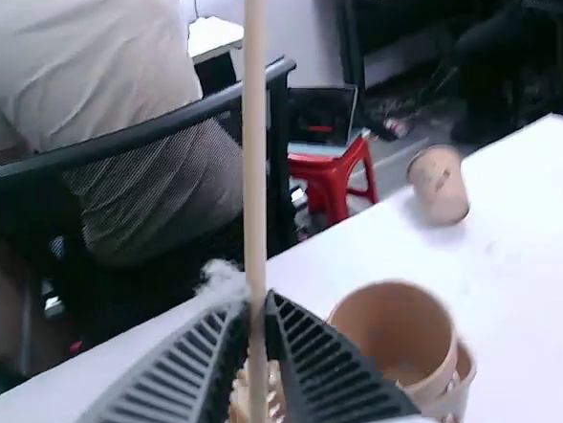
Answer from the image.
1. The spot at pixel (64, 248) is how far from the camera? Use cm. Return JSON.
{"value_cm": 69.8}
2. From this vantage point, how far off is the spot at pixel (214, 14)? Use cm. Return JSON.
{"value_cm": 205.5}
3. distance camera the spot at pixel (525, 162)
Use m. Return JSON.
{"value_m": 0.575}
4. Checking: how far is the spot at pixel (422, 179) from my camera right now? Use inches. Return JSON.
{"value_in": 21.6}
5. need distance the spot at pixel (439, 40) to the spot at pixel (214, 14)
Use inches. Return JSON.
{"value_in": 50.9}
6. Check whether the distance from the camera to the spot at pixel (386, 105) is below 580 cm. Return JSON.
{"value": true}
